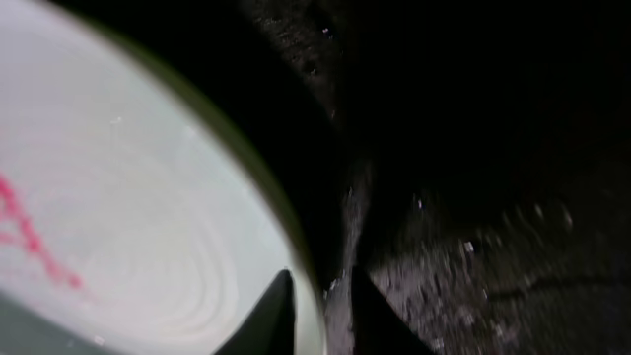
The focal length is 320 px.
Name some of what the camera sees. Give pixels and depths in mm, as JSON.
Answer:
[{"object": "tray", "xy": [128, 197], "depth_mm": 101}]

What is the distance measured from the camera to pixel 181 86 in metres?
0.079

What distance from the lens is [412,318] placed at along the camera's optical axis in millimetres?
104

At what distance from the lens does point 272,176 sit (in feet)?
0.283

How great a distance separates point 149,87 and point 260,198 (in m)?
0.041

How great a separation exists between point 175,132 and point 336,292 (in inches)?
2.70

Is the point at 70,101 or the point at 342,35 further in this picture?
the point at 70,101

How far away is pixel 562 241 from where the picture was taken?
0.078 meters

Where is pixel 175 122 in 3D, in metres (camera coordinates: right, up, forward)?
(-0.036, 0.014, 0.084)

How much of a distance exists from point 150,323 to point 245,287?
2.36 inches

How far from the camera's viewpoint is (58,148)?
98mm

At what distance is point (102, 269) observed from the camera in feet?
0.408

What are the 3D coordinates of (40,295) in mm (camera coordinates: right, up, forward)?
(-126, -55, 146)

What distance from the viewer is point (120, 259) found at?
118mm

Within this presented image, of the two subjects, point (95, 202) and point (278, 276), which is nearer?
point (278, 276)

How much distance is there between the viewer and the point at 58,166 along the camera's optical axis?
0.334 ft

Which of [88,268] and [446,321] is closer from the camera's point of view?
[446,321]
